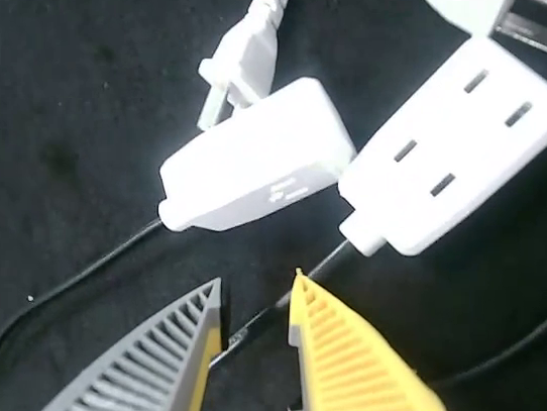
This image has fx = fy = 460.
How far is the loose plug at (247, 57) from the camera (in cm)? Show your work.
Physical size ≈ 1.9 cm
Endpoints: (215, 52), (276, 63)
Apparent size = sqrt((276 - 215)^2 + (63 - 52)^2) = 62 px
Depth = focal length * physical size / apparent size = 460 * 1.9 / 62 = 14.1 cm
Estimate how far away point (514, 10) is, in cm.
11.8
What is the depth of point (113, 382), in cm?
8.9
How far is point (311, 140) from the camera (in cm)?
11.2
